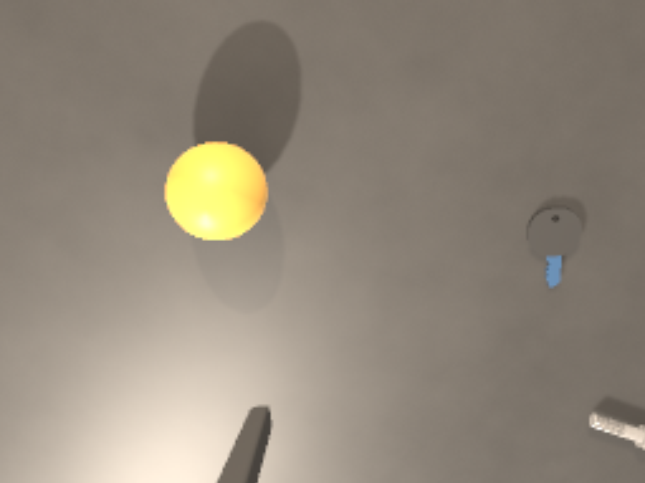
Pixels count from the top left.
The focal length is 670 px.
Query: Judging from the image, how far is the key located at (555, 236) from the ball located at (216, 190)?
(A) 170 millimeters (B) 287 millimeters (C) 100 millimeters (D) 486 millimeters
Result: (A)
Query: quick q: the ball located at (216, 190) farther from cam than the bolt located at (626, 431)?
(A) Yes (B) No
Result: (B)
Query: does the point at (67, 1) exceed 100 millimeters in distance from the camera
(A) Yes (B) No
Result: (A)
Query: Of the key located at (555, 236) and the point at (575, 471), which is a longer way from the camera?
(A) the point at (575, 471) (B) the key located at (555, 236)
Result: (A)
Query: Depth-wise, the point at (137, 206) or the point at (633, 3): which comes first?
(A) the point at (633, 3) (B) the point at (137, 206)
Result: (A)
